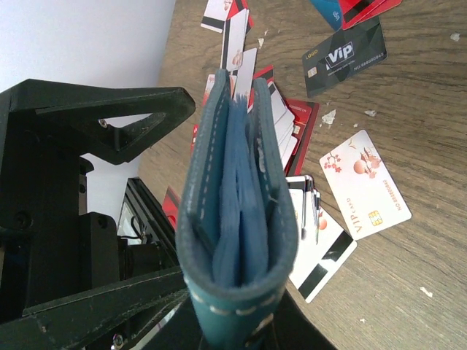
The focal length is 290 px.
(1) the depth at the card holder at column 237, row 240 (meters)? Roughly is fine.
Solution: 0.05
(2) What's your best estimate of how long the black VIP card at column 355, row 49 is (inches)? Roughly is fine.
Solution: 3
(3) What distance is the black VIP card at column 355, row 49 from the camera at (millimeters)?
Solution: 265
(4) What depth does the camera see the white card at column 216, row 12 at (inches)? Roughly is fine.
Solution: 19
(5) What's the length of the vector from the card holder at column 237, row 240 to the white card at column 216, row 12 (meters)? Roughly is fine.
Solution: 0.51
